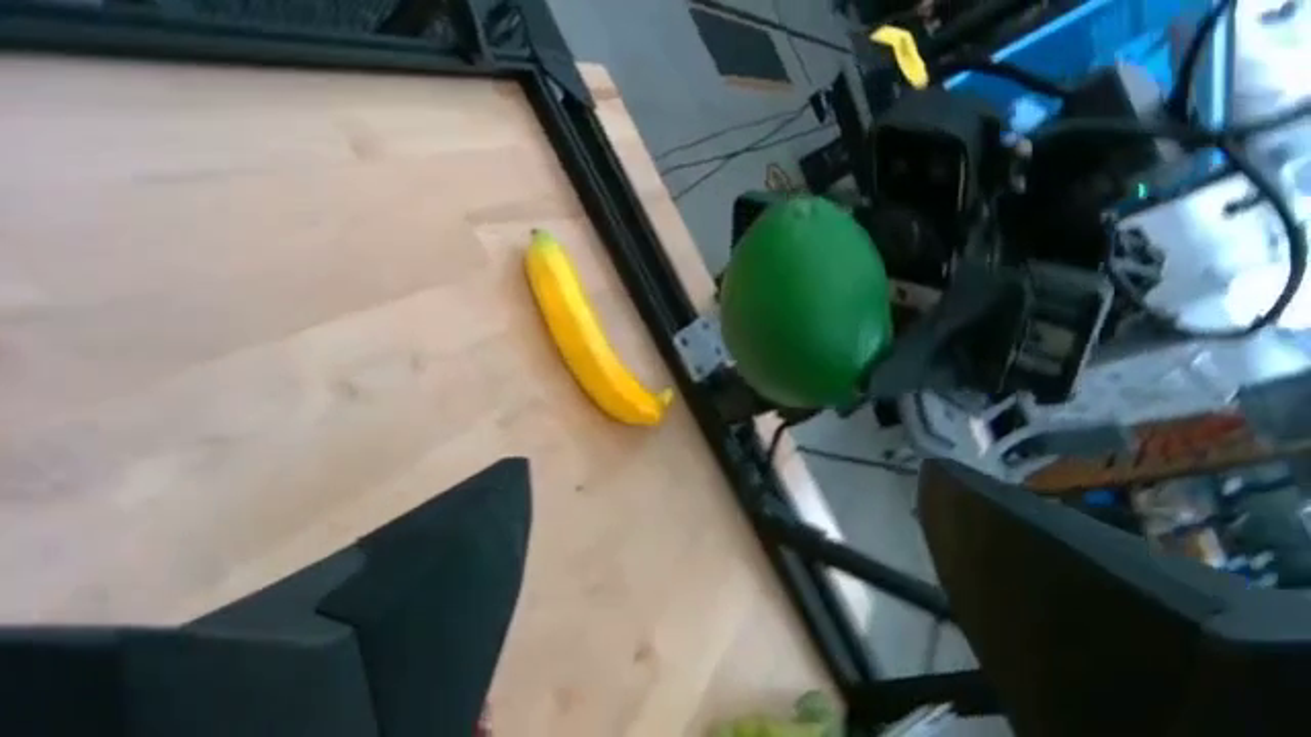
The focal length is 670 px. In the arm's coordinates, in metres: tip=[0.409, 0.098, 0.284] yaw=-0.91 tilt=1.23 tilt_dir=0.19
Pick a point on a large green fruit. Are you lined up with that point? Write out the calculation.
Large green fruit: at (804, 289)
Spot straight below the gripper: (94, 702)
Offset right in the picture ≈ 0.081 m
Offset up in the picture ≈ 0.116 m
Picture right, in the arm's axes = (cos(yaw), sin(yaw)) = (cos(-0.91), sin(-0.91)) = (0.614, -0.790)
Picture up, in the arm's axes = (-sin(yaw), cos(yaw)) = (0.790, 0.614)
Move = offset right * picture right + offset up * picture up = 0.081 * (0.614, -0.790) + 0.116 * (0.790, 0.614) = (0.141, 0.007) m
Target = tip + move = (0.409, 0.098) + (0.141, 0.007) = (0.550, 0.105) m
Distance to move = sqrt(0.141^2 + 0.007^2) = 0.141 m
Lined up (within 0.02 m)? 0.141 >= 0.02, so no
